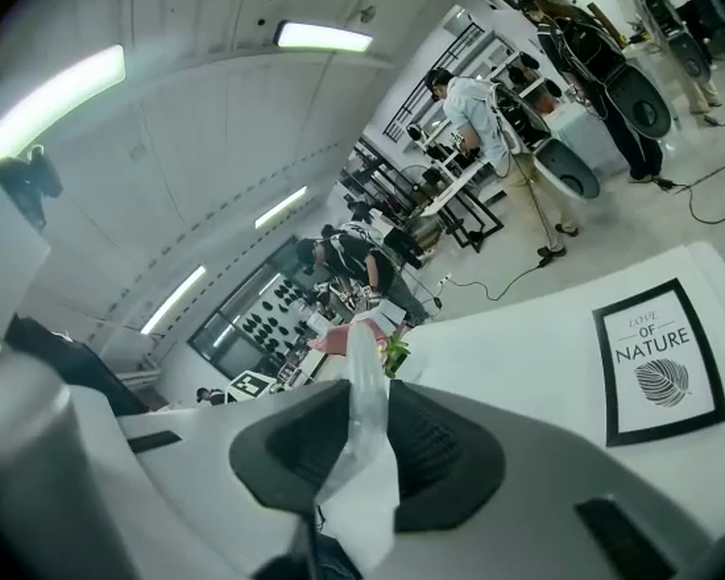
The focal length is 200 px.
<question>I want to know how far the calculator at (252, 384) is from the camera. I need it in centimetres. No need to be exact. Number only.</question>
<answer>32</answer>
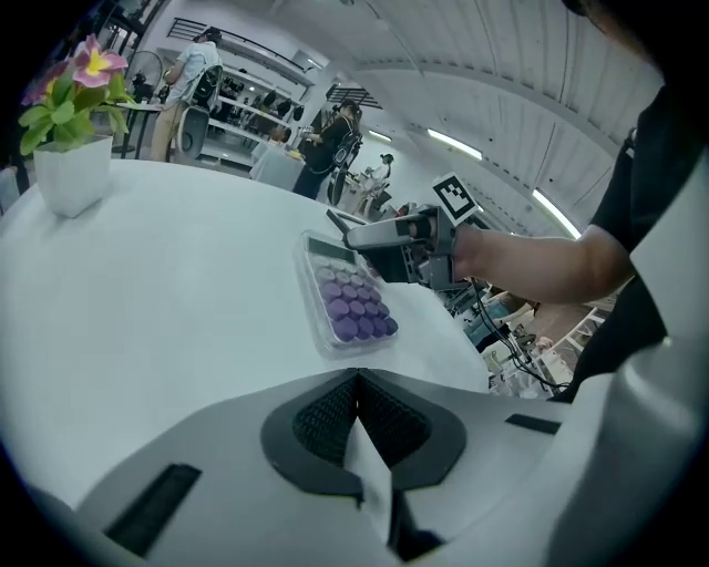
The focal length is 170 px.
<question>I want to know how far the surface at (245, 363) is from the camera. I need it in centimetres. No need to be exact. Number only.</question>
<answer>10</answer>
